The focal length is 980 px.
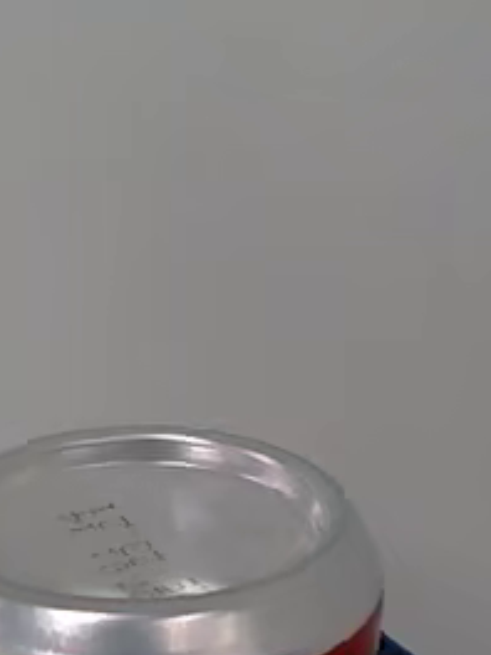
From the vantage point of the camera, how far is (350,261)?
23.6 cm

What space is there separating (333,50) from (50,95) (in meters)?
0.072

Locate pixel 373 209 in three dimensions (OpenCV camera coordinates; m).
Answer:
(0.029, -0.027, 0.228)

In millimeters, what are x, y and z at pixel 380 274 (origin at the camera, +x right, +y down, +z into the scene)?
(31, -13, 235)

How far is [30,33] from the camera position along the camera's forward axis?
0.236 m

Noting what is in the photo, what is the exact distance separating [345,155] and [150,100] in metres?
0.049

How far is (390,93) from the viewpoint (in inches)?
8.50

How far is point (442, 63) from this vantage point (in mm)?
210

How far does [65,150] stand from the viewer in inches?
9.68

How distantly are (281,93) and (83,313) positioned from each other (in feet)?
0.274

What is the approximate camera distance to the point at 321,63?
0.714 ft

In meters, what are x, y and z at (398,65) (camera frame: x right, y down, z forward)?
(0.032, -0.056, 0.213)

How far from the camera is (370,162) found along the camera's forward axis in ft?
0.733

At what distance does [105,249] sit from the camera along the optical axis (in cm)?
25.4

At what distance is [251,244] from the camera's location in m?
0.241

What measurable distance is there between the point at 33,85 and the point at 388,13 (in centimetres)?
8.9
